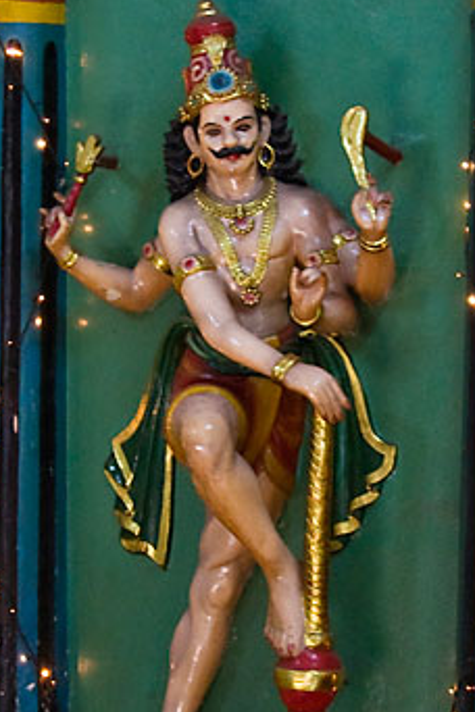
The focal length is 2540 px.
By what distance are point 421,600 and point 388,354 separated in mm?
585

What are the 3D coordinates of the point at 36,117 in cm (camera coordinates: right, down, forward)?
(-49, -59, 626)

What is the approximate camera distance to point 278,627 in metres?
5.86

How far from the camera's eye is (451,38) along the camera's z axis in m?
5.95

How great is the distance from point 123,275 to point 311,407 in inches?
21.7

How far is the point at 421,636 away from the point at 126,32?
1.67m

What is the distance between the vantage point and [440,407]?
5951mm

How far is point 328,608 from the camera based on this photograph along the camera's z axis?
5947 mm

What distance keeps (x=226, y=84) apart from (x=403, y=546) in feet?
3.81

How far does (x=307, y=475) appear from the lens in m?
6.10

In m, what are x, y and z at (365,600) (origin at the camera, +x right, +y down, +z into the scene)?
(0.30, 0.58, 6.02)

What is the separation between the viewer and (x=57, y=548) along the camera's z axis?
6.27 meters

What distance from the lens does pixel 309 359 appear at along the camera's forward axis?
590 centimetres

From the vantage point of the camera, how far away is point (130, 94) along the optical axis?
20.7ft

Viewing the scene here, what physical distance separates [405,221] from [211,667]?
1.15 m

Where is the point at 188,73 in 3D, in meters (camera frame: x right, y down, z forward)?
(-0.11, -0.65, 5.87)

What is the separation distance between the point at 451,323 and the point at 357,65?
67cm

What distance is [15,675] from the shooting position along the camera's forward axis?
6215 millimetres
